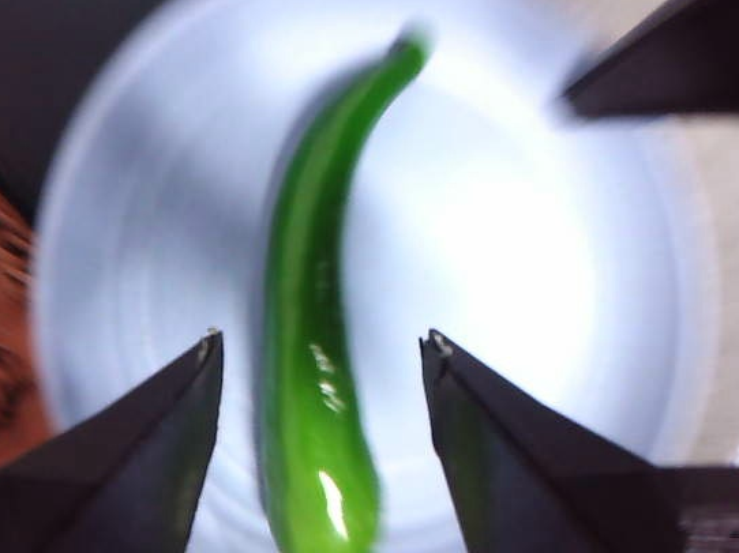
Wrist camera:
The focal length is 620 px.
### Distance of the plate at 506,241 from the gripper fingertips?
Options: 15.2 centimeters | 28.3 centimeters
15.2 centimeters

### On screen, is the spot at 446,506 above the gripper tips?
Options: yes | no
no

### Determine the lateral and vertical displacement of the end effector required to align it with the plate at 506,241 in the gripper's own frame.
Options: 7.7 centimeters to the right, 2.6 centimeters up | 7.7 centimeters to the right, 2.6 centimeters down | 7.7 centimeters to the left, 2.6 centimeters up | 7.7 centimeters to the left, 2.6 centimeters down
7.7 centimeters to the right, 2.6 centimeters down

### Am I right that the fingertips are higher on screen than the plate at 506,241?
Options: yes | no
no

